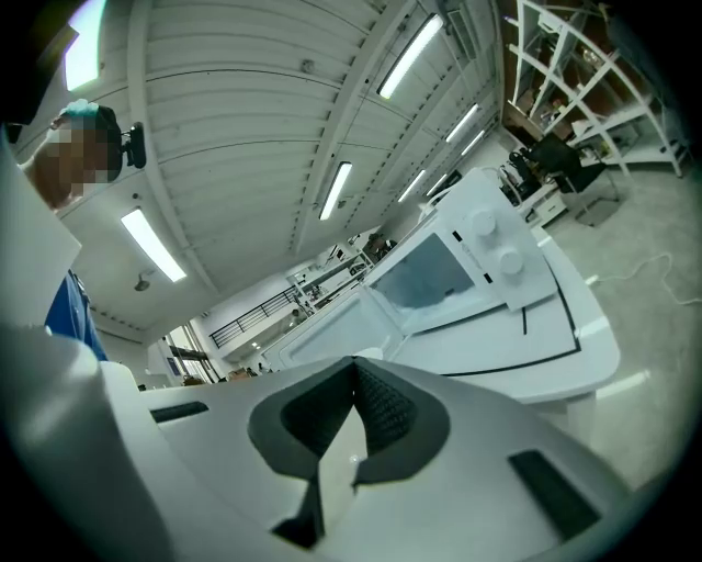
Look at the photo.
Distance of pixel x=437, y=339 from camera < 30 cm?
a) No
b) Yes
a
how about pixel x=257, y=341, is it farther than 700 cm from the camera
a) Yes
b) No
b
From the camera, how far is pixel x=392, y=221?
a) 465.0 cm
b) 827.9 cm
a
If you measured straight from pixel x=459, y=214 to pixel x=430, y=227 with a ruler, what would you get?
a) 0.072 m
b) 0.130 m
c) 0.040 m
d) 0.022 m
a
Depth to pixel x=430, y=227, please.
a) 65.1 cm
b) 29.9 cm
b
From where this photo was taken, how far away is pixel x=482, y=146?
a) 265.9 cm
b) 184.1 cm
a
